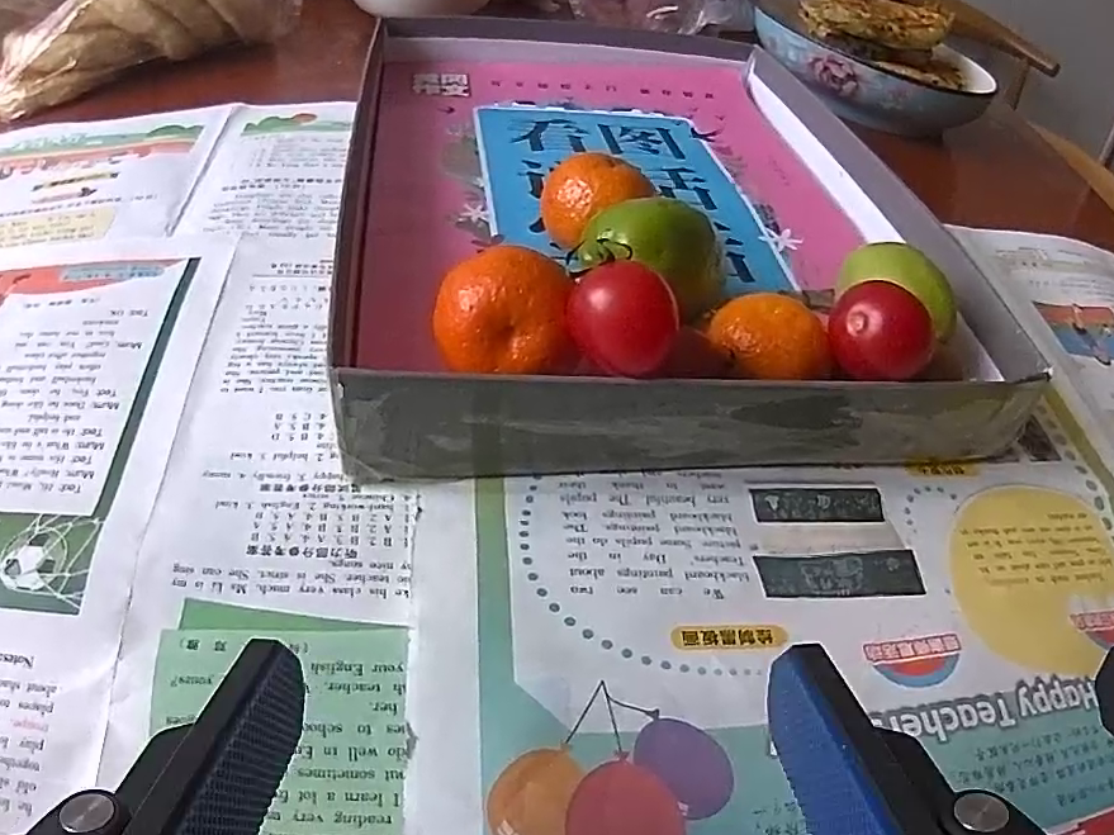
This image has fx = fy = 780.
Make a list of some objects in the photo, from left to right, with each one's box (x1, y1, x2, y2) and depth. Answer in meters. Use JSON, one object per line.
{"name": "gray cardboard box", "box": [328, 19, 1051, 481], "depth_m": 0.196}
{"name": "orange tangerine", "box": [432, 243, 574, 374], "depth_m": 0.199}
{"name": "orange tangerine", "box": [540, 152, 655, 250], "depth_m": 0.258}
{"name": "red tomato", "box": [567, 260, 681, 376], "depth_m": 0.186}
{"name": "orange tangerine", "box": [705, 291, 831, 381], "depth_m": 0.215}
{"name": "red tomato", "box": [829, 280, 937, 381], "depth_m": 0.201}

